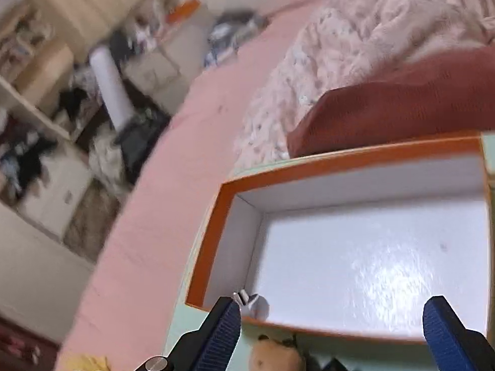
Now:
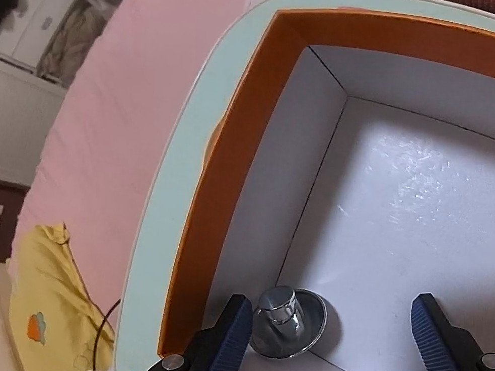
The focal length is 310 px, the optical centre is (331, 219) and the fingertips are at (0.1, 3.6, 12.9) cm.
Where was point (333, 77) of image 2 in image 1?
[252, 206]
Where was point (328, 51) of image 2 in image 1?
[247, 194]
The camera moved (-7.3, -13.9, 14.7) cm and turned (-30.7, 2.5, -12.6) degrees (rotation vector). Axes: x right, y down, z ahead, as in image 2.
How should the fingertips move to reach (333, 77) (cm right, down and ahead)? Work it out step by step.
Same point in image 1: (252, 206)
Lens distortion: too large to triangulate
Depth ≈ 13.3 cm
Right of the camera ≈ 0.1 cm
Down from the camera ≈ -6.6 cm
Offset = (right, down, depth) - fingertips = (0.1, -6.6, 13.3) - (0.1, 3.6, 12.9) = (0.0, -10.2, 0.4) cm
Between the fingers? no
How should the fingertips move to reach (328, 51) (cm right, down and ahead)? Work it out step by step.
Same point in image 1: (247, 194)
Lens distortion: too large to triangulate
Depth ≈ 11.0 cm
Right of the camera ≈ -0.1 cm
Down from the camera ≈ -6.7 cm
Offset = (right, down, depth) - fingertips = (-0.1, -6.7, 11.0) - (0.1, 3.6, 12.9) = (-0.2, -10.3, -1.9) cm
Between the fingers? no
